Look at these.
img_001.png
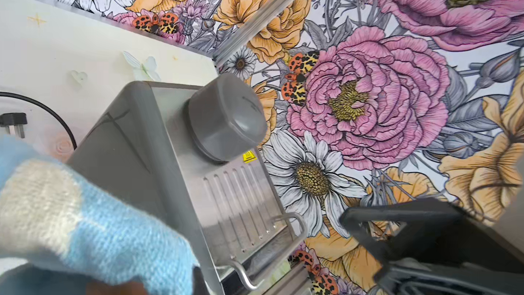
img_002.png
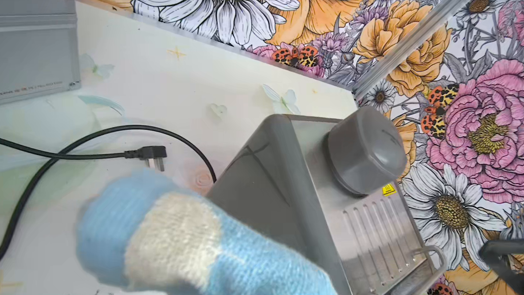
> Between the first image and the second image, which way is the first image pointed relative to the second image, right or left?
right
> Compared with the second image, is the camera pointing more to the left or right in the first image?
right
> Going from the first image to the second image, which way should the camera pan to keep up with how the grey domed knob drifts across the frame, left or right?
right
